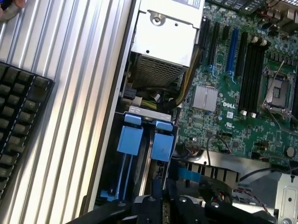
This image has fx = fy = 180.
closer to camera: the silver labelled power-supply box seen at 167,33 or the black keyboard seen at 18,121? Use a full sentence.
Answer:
Of the silver labelled power-supply box seen at 167,33 and the black keyboard seen at 18,121, the lower depth value goes to the silver labelled power-supply box.
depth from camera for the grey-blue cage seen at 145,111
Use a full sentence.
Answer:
Relative to the camera, the grey-blue cage seen at 145,111 sits at a depth of 18.4 cm.
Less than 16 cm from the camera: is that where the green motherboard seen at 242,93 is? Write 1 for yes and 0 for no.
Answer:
0
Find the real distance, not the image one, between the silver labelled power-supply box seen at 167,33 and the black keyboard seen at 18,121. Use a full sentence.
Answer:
The black keyboard seen at 18,121 lies at a distance from the silver labelled power-supply box seen at 167,33 of about 25.2 cm.
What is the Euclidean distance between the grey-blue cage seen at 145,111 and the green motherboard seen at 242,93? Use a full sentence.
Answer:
Taking depth into account, the grey-blue cage seen at 145,111 and the green motherboard seen at 242,93 are 25.0 cm apart.
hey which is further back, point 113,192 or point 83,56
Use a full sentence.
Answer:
Between point 113,192 and point 83,56, the more distant from the lens is point 83,56.
